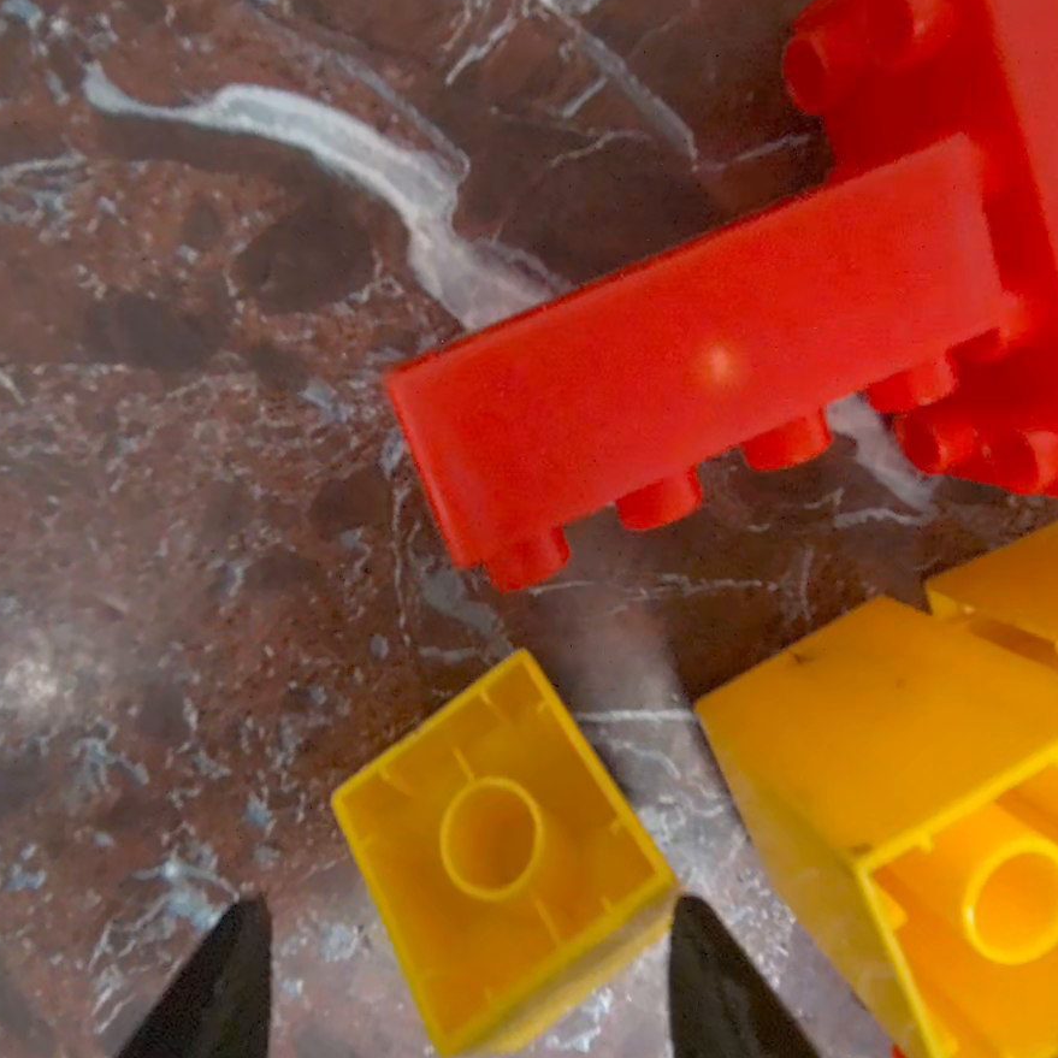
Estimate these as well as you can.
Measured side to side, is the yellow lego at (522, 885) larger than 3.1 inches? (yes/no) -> no
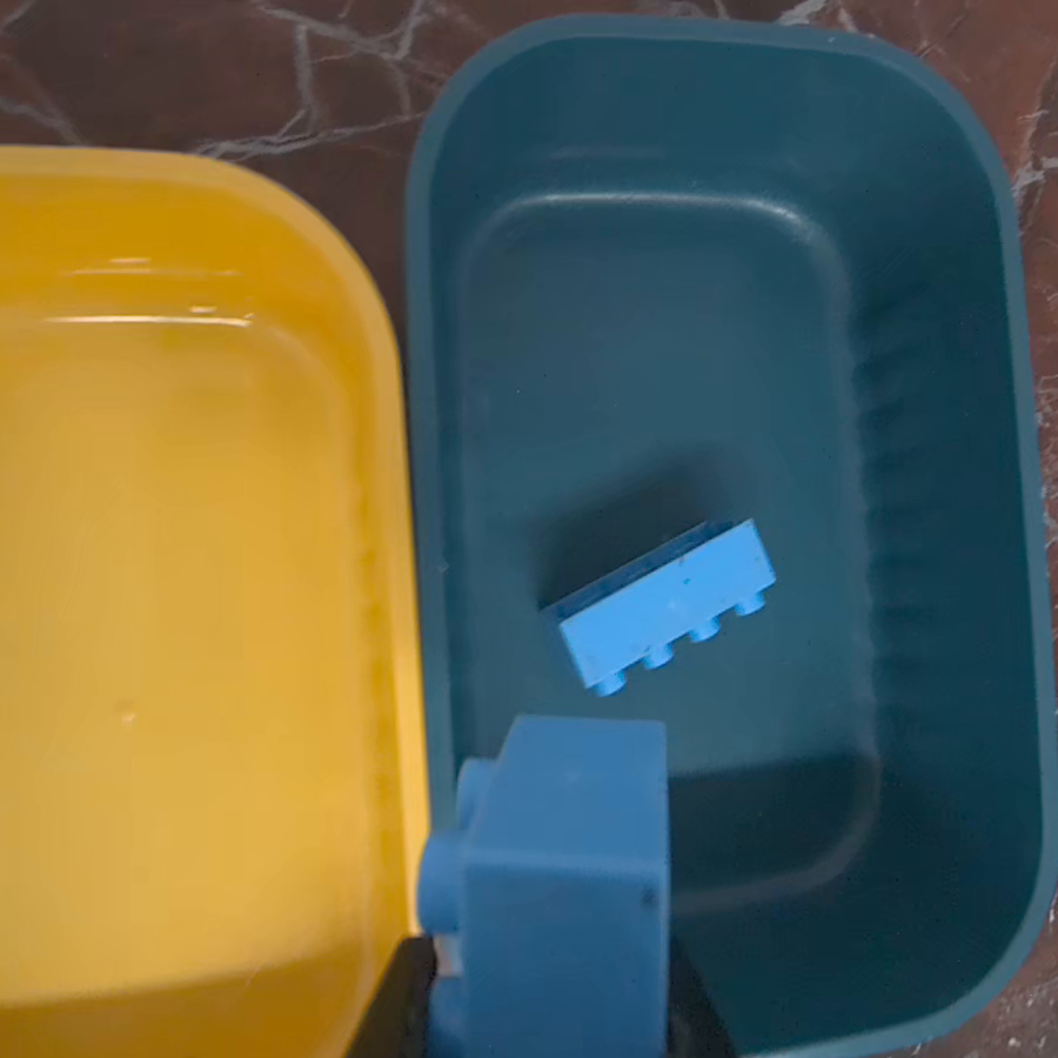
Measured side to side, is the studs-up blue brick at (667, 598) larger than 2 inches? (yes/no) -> no
